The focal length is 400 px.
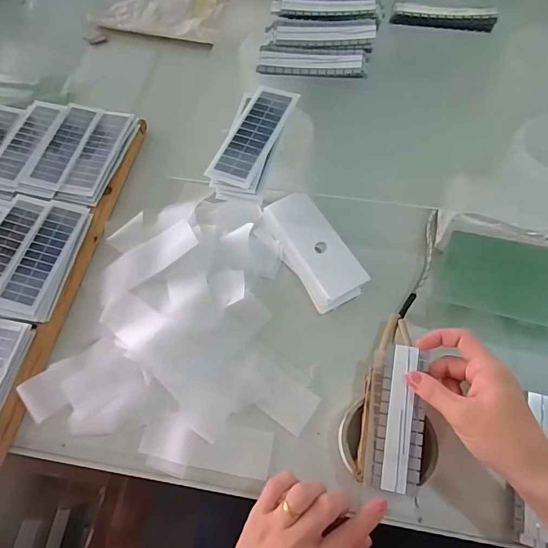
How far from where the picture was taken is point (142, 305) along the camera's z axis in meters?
0.45

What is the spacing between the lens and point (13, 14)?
0.83 meters

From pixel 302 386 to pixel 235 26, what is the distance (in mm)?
484

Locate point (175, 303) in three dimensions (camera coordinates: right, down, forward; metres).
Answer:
(-0.110, 0.033, 0.451)

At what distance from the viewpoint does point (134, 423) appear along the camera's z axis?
0.41m

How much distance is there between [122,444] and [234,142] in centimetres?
34.0

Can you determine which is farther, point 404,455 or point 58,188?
point 58,188

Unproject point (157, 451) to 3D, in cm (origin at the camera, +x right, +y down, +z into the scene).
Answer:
(-11.7, 17.8, 40.3)

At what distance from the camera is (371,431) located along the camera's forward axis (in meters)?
0.37

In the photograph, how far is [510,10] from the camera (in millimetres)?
732

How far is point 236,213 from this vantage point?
503mm

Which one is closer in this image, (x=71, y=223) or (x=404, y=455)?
(x=404, y=455)

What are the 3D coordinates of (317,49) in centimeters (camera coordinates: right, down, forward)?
(5.5, -28.8, 51.6)

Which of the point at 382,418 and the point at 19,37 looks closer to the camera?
the point at 382,418

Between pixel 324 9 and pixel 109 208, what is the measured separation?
397 millimetres

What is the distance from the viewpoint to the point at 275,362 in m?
0.44

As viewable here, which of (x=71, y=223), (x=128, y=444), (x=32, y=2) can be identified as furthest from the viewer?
(x=32, y=2)

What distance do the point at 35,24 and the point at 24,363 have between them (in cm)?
81.5

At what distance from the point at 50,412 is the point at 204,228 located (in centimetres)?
25.5

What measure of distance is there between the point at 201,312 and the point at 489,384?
28.3 cm

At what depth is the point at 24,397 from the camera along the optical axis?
16.32 inches

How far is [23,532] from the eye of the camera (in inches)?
36.47

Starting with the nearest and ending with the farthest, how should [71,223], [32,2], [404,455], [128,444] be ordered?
[404,455]
[128,444]
[71,223]
[32,2]
